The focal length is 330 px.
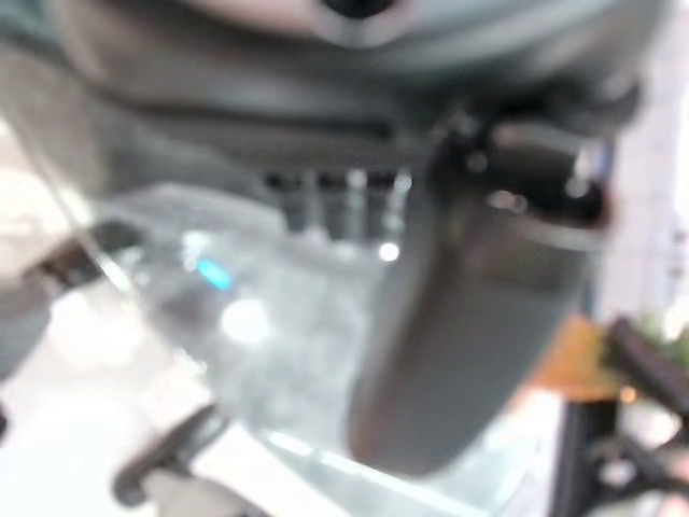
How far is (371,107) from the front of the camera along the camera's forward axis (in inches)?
2.04

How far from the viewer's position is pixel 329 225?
0.477 feet

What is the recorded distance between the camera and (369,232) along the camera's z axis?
5.53 inches

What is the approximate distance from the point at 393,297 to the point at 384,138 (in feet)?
0.099

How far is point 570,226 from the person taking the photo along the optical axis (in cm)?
4.6

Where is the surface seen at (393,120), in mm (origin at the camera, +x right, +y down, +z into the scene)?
(6, -25, 54)

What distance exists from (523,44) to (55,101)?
251mm

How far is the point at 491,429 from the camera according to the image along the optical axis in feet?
0.231

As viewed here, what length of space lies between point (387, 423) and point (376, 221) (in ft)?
0.261

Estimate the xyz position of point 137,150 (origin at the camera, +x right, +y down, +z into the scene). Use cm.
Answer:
(-14.6, -7.9, 21.4)

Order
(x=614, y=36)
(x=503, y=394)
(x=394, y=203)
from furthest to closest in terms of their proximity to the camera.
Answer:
(x=394, y=203) → (x=503, y=394) → (x=614, y=36)

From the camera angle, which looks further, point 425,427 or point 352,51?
point 425,427

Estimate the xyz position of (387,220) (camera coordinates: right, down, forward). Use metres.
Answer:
(0.011, -0.020, 0.131)

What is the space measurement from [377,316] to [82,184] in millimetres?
270

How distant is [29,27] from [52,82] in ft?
0.096

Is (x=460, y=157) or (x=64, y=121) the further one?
(x=64, y=121)

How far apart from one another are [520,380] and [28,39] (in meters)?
0.256

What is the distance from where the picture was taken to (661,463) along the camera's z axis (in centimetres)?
22.3

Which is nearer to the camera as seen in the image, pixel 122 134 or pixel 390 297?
pixel 390 297

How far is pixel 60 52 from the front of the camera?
0.157 metres

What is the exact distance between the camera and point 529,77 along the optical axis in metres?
0.046

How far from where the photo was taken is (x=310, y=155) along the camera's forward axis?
6.5 cm

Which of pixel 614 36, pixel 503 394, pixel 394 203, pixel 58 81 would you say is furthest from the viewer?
pixel 58 81
